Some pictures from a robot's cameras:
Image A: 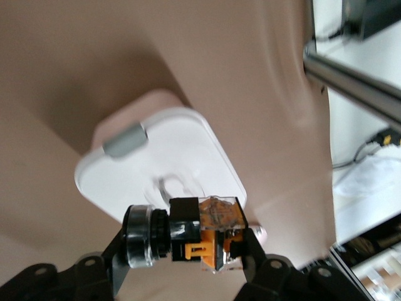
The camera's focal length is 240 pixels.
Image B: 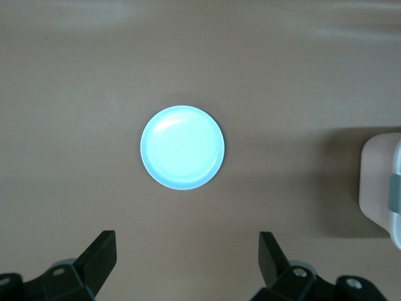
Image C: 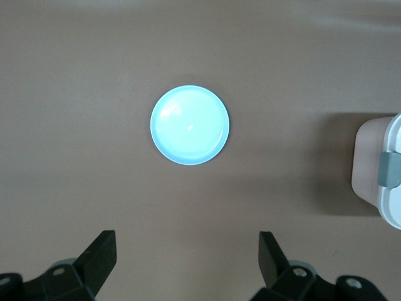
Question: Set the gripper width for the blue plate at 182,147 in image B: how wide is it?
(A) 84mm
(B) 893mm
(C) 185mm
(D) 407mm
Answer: C

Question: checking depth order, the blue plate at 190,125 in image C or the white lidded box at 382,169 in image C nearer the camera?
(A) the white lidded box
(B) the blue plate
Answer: A

